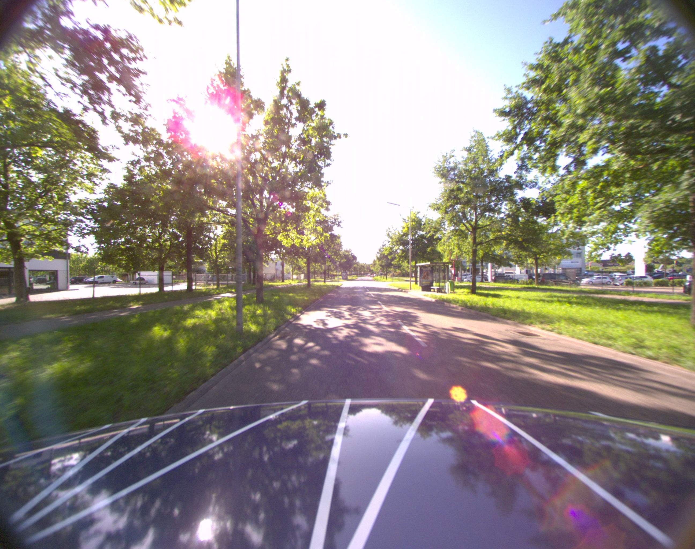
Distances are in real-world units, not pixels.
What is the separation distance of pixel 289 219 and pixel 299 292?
910 centimetres

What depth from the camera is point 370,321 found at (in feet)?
28.3

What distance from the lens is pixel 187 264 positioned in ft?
70.3

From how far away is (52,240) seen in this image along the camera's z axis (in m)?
12.2

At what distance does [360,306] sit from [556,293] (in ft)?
45.9

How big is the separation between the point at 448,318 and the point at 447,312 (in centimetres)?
147

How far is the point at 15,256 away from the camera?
1403 centimetres

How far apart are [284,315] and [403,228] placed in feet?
80.4

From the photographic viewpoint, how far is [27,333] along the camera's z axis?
6652mm

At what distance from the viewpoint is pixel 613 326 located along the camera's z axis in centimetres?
687

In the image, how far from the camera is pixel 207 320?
340 inches

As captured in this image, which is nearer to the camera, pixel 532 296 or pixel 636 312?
pixel 636 312

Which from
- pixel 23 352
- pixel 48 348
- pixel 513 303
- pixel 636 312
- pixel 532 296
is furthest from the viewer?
pixel 532 296

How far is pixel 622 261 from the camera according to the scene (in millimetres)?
17178

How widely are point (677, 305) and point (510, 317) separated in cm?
824

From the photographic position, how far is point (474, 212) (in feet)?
55.8

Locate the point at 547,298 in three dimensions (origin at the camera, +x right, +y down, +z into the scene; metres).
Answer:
(11.80, 1.27, 14.54)

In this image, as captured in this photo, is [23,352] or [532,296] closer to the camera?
[23,352]

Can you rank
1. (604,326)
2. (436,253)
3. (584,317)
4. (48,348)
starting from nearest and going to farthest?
(48,348) < (604,326) < (584,317) < (436,253)

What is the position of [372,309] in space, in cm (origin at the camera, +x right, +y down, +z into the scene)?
(112, 152, 1151)

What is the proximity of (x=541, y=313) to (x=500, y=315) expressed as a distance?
132 centimetres

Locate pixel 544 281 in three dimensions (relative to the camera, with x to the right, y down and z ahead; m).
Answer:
(23.31, 0.46, 29.07)

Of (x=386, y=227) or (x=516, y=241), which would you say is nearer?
(x=516, y=241)
